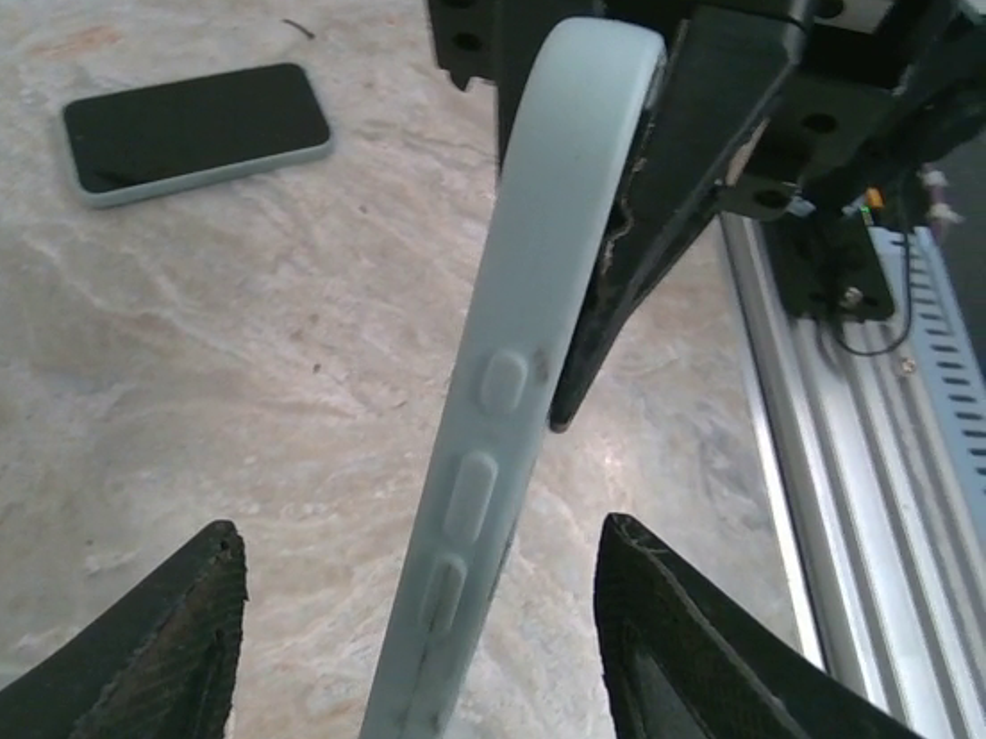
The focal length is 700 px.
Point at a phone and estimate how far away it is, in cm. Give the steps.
Pixel: (170, 138)
Edges: (73, 157), (323, 110)
Span in the image = √((323 - 73)² + (157 - 110)²) = 254 px
True span ≈ 14.3 cm
Depth = focal length × true span / span in the image = 700 × 14.3 / 254 = 39.4 cm
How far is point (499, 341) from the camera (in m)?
0.072
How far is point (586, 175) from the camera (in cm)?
6.8
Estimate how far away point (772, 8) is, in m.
0.122
